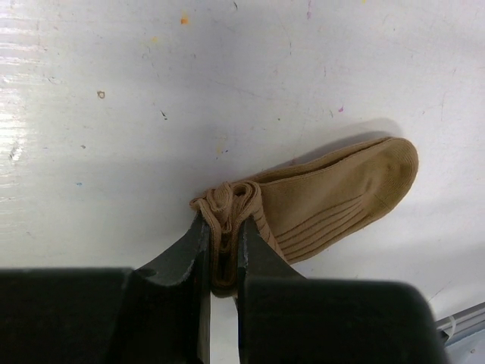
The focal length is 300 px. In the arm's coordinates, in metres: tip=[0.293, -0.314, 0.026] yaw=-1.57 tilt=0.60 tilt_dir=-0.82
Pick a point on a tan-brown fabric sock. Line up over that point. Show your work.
Tan-brown fabric sock: pixel (304, 206)
Where the gripper would land: (229, 219)
Offset right in the image: about 0.052 m
Offset up in the image: about -0.011 m (measured in the arm's xy plane; from this camera angle, the point appears above the landing spot)
Image right, in the arm's axes = (cos(yaw), sin(yaw)) = (cos(-1.57), sin(-1.57)) = (0.001, -1.000)
Image up, in the arm's axes = (-sin(yaw), cos(yaw)) = (1.000, 0.001)
Move = offset right * image right + offset up * image up = 0.052 * (0.001, -1.000) + (-0.011) * (1.000, 0.001) = (-0.011, -0.052) m
Goal = tip + move = (0.293, -0.314) + (-0.011, -0.052) = (0.282, -0.366) m
Length of the move = sqrt((-0.011)^2 + (-0.052)^2) = 0.053 m
Lined up before the move (within 0.02 m)? 0.053 >= 0.02, so no
